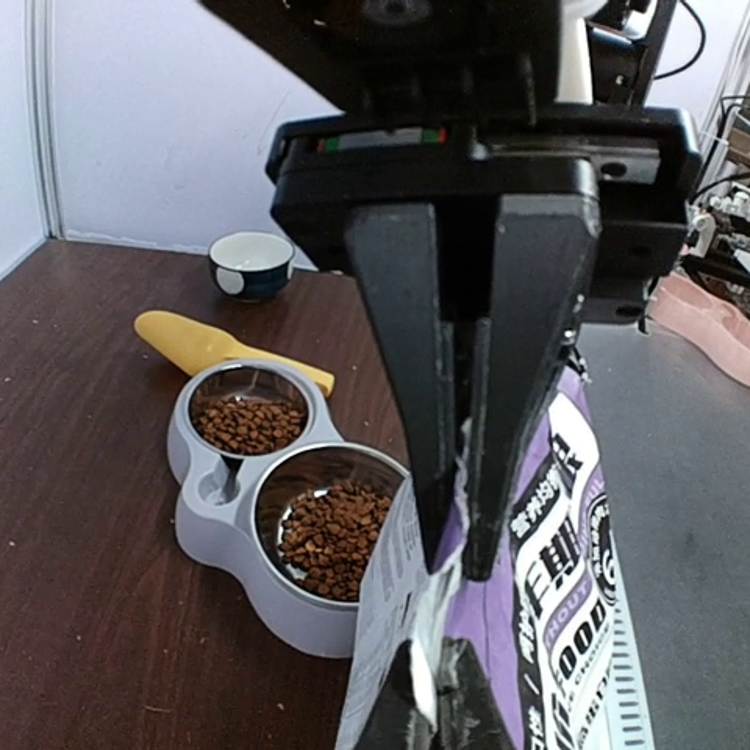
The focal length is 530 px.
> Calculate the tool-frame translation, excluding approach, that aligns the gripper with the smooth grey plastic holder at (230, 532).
Left: 0.151 m, down: 0.157 m
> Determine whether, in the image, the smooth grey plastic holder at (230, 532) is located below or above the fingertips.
Above
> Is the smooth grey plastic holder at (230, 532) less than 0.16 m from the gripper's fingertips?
No
